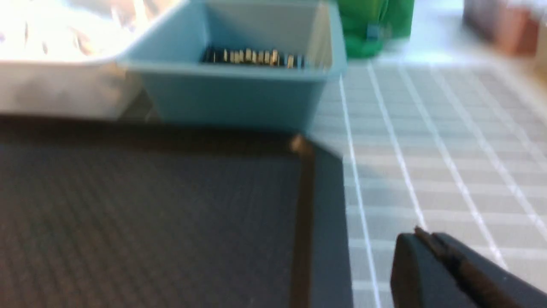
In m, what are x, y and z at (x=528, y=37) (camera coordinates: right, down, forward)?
(0.402, -0.201, 0.631)

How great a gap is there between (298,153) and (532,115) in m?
0.30

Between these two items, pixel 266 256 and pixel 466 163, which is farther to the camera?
pixel 466 163

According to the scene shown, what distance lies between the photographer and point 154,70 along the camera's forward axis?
0.36 meters

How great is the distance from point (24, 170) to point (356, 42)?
18.55 inches

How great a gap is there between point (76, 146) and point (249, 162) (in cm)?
18.2

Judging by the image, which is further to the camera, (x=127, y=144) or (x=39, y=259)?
(x=127, y=144)

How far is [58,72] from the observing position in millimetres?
383

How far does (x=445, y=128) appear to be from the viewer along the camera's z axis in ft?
1.46

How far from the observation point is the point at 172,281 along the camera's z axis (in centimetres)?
26.8

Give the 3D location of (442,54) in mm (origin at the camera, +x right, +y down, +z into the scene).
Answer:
(266, -177, 644)

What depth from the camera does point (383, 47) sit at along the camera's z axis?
0.67 m

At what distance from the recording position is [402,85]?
0.54 m

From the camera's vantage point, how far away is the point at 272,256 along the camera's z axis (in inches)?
11.27

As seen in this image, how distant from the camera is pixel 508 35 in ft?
2.14

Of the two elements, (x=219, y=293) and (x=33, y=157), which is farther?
(x=33, y=157)

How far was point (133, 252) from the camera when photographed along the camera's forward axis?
289 millimetres

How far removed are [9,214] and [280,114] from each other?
0.834 feet

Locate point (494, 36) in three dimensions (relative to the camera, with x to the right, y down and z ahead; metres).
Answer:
(0.379, -0.222, 0.695)

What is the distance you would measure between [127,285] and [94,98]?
0.763 feet

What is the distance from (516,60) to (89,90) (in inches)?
24.34
